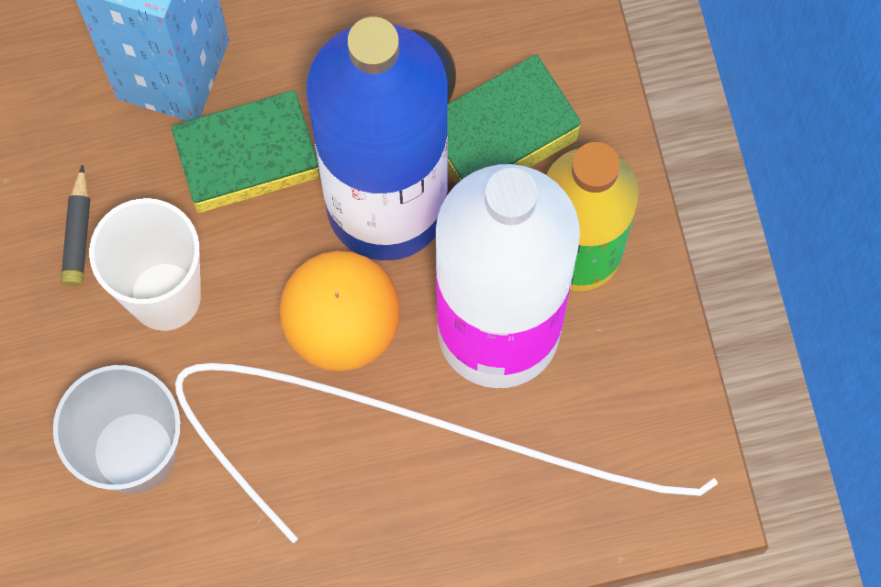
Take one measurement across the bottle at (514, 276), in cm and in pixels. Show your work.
Actual span: about 8.8 cm
Edges: (436, 276), (572, 276)
Apparent span = 572 - 436 = 136 px
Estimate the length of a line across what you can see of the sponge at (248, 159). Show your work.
Actual span: about 6.5 cm
Edges: (233, 108), (259, 195)
Apparent span = sqrt((259 - 233)^2 + (195 - 108)^2) = 91 px
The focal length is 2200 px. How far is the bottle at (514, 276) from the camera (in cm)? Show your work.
Distance = focal length * actual span / apparent span = 2200 * 8.8 / 136 = 142.4 cm
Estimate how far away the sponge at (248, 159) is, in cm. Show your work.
Distance = focal length * actual span / apparent span = 2200 * 6.5 / 91 = 157.1 cm
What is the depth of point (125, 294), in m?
1.544
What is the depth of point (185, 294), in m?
1.488
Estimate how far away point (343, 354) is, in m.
1.503
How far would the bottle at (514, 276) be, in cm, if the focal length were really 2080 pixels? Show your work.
Distance = focal length * actual span / apparent span = 2080 * 8.8 / 136 = 134.6 cm
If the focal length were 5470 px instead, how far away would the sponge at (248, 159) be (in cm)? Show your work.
Distance = focal length * actual span / apparent span = 5470 * 6.5 / 91 = 390.7 cm
